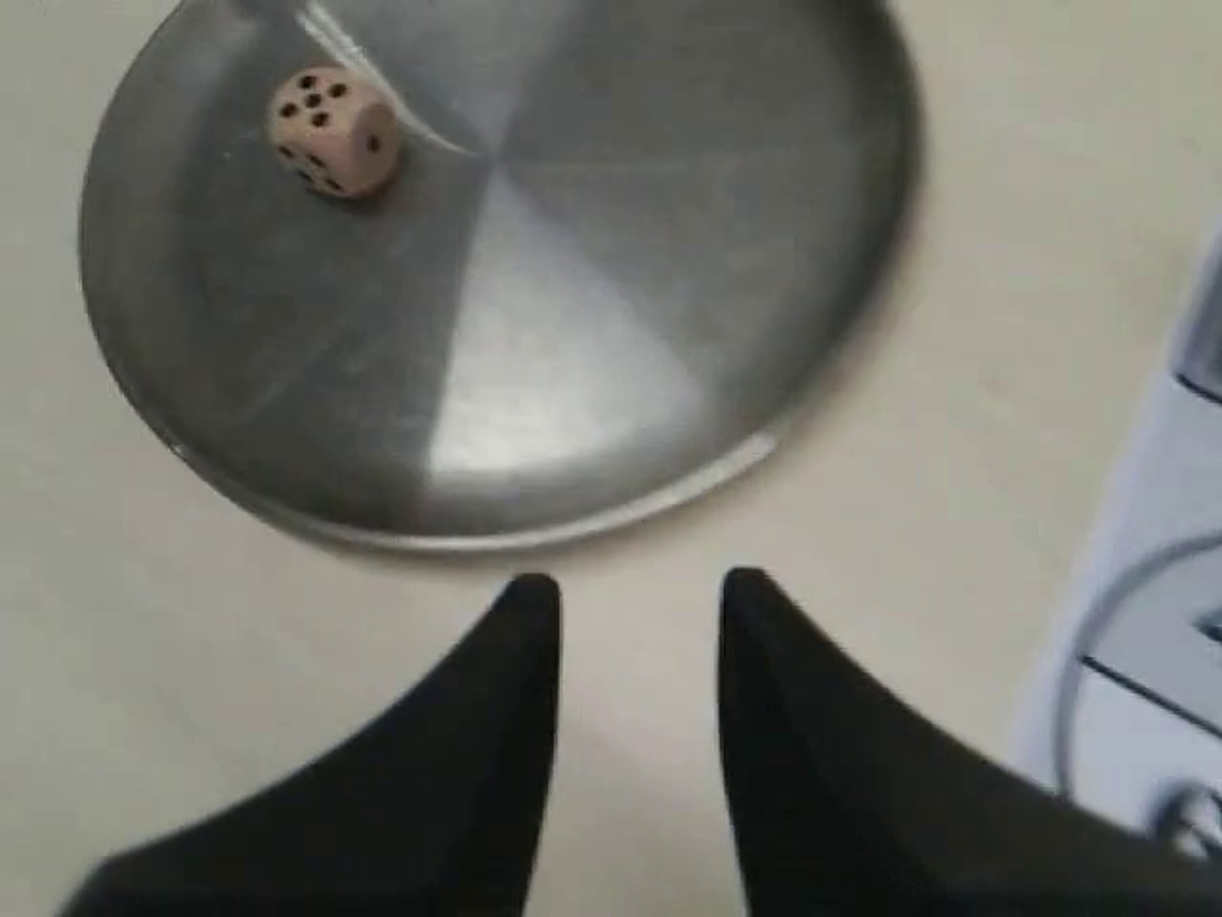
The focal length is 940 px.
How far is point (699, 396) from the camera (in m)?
0.256
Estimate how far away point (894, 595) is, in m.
0.235
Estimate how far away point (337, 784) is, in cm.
6.9
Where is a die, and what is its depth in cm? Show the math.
Position in the image: (335, 128)
Edge pixels: (296, 171), (377, 90)
Size in the image = sqrt((377 - 296)**2 + (171 - 90)**2) = 115 px
True size ~ 3.6 cm
Distance from the camera = focal length * true size / size in the image = 940 * 3.6 / 115 = 29.4 cm
